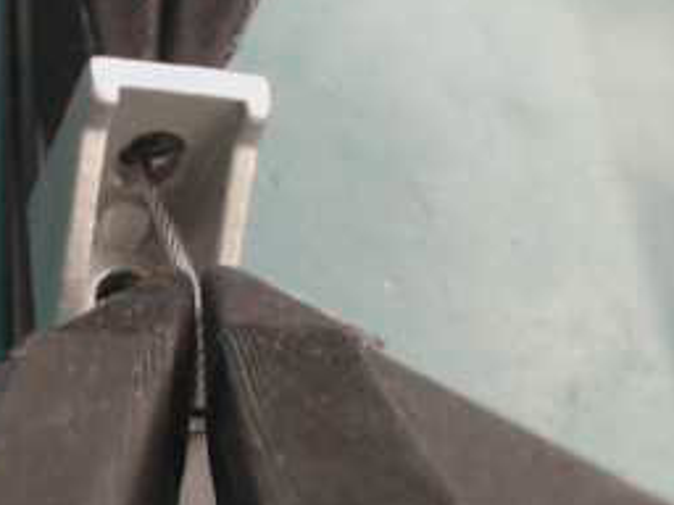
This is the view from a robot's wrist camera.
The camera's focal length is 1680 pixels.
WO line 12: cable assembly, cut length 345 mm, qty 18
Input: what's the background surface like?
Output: It's a plain, pale blue-green surface with a few small marks.
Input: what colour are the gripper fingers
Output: dark grey-brown
Input: Please tell me the depth of the small silver metal fitting @ [167, 169] as seen from the camera.
Output: I'd estimate 177 mm.
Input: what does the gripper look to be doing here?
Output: It seems to be threading a thin strand through a hole in another part, or pulling it out.
Input: Compute the depth of the point at [209, 216] in camera coordinates.
Output: It's about 176 mm away.
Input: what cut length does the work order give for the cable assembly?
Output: 345 mm
Input: please estimate depth for the point at [335, 235]
Output: 250 mm.
